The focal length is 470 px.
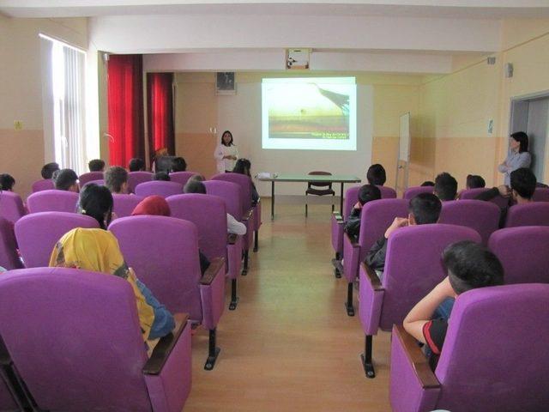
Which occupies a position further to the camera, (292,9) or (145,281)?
(292,9)

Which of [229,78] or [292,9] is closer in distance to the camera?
[292,9]

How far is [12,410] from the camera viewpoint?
1701mm

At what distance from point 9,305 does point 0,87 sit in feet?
14.0

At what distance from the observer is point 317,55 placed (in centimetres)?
793

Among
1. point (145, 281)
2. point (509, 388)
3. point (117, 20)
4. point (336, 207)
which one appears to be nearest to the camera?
point (509, 388)

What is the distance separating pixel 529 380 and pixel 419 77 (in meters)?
9.32

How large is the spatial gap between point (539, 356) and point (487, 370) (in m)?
0.15

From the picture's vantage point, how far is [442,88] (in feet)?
28.8

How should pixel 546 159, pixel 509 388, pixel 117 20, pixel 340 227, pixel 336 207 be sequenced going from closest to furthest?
pixel 509 388, pixel 340 227, pixel 546 159, pixel 117 20, pixel 336 207

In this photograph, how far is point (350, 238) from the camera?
3.50 m

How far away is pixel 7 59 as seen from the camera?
491 centimetres

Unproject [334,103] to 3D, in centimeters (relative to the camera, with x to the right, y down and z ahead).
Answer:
(122, -207, 953)

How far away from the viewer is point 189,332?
1904mm

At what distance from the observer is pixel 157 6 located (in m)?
4.70

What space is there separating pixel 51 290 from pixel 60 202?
6.79 ft

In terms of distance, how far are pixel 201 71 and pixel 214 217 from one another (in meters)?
6.50

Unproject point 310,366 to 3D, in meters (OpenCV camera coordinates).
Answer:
(0.20, 0.91, 2.67)

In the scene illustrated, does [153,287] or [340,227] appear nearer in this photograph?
[153,287]

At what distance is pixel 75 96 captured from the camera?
6.54 m

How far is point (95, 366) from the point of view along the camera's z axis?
58.3 inches

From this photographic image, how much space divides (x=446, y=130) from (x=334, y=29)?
332 centimetres

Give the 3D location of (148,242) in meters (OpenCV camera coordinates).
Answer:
(-0.61, 0.18, 2.27)
